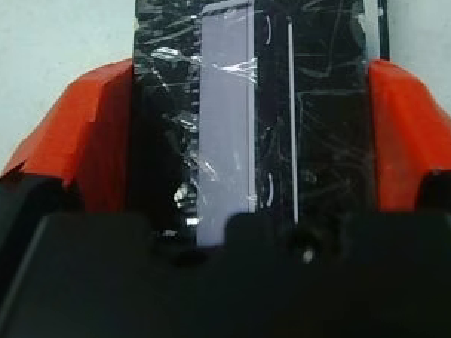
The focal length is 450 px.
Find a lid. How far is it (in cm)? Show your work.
Pixel: (252, 91)
Opposite edges: (133, 102), (368, 86)
Apparent size = sqrt((368 - 133)^2 + (102 - 86)^2) = 236 px
Physical size: about 5.9 cm
Distance from the camera = focal length * physical size / apparent size = 450 * 5.9 / 236 = 11.2 cm
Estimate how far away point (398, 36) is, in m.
0.157
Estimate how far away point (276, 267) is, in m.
0.053
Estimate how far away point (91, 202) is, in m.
0.087
